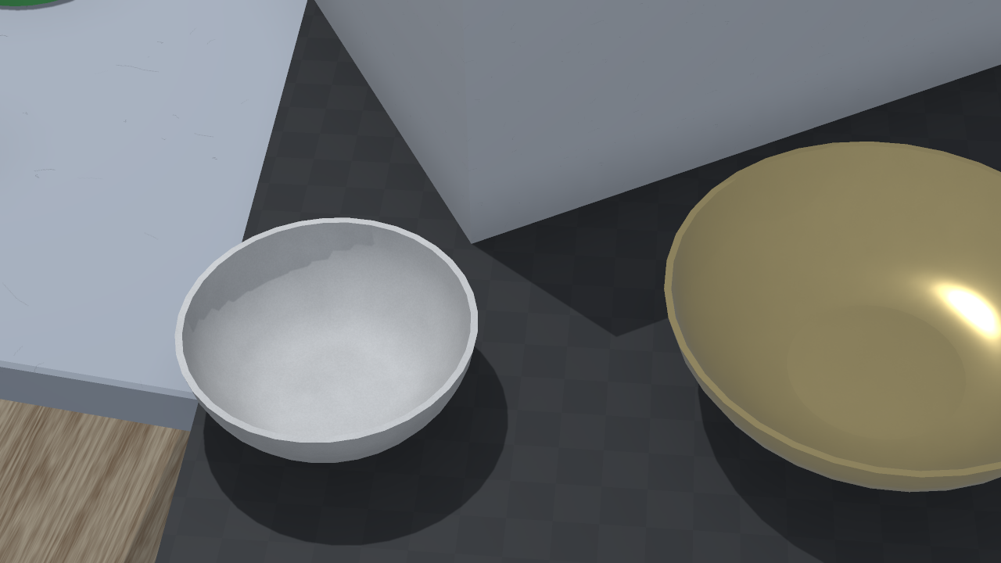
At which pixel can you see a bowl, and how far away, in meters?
[851,311], 0.775 meters

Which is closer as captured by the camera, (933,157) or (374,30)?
(933,157)

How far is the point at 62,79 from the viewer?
904 millimetres

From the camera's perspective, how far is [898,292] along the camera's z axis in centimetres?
78.1

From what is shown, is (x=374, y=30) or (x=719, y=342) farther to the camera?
(x=374, y=30)

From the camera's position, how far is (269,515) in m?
0.71

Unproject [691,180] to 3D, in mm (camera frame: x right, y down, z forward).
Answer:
(94, -50, 842)

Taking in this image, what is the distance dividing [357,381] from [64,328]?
5.57 inches

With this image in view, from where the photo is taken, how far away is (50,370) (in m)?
0.77

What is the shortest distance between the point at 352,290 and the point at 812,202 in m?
0.21

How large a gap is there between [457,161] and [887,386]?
21.8 cm

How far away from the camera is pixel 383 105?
2.890 ft

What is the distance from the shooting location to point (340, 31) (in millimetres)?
914

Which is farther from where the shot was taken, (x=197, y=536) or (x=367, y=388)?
(x=367, y=388)

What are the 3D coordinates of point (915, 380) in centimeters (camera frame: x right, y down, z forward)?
(18.0, 4.3, 74.7)

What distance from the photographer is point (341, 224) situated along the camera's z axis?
760 mm

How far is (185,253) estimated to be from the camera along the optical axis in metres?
0.81

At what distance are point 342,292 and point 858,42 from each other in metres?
0.28
